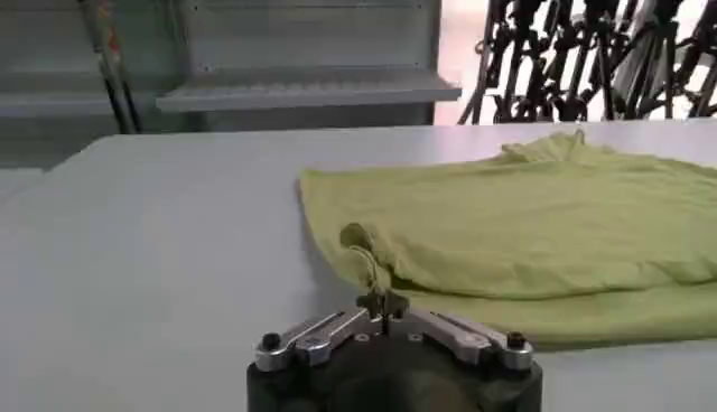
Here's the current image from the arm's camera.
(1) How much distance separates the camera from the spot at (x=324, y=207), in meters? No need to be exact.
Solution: 0.39 meters, roughly.
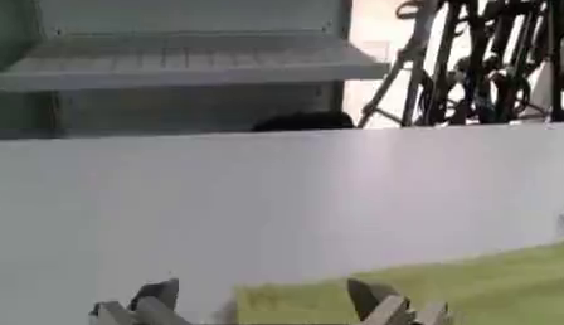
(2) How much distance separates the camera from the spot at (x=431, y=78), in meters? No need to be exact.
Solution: 1.23 meters, roughly.
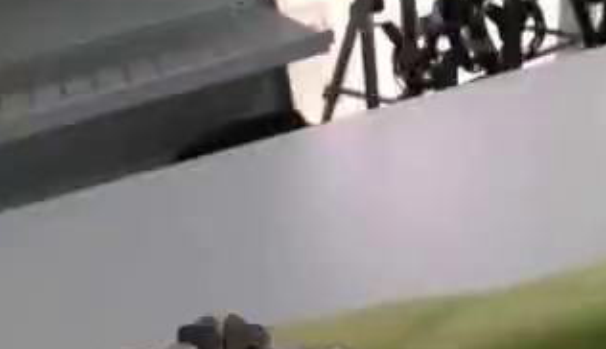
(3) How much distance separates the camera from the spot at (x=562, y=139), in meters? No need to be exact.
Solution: 0.52 meters, roughly.
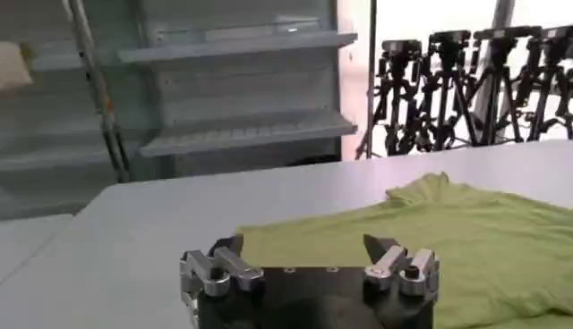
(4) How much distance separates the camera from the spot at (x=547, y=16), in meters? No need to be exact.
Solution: 1.77 meters, roughly.
